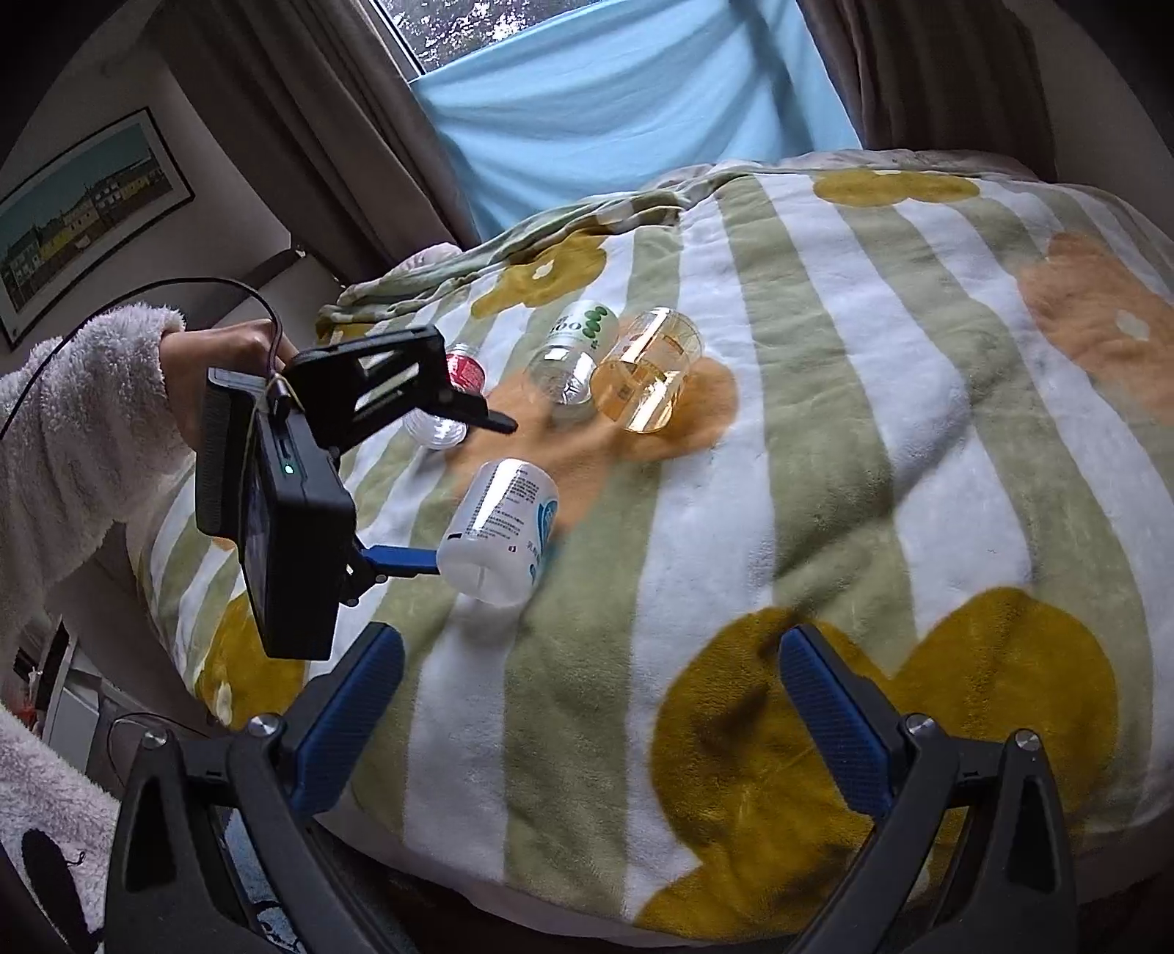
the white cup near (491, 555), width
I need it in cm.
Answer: About 5.6 cm
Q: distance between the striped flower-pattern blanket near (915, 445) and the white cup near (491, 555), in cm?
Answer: About 24.8 cm
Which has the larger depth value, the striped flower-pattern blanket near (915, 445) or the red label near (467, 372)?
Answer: The red label
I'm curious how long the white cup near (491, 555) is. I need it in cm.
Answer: About 8.6 cm
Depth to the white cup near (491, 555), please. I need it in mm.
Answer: About 237 mm
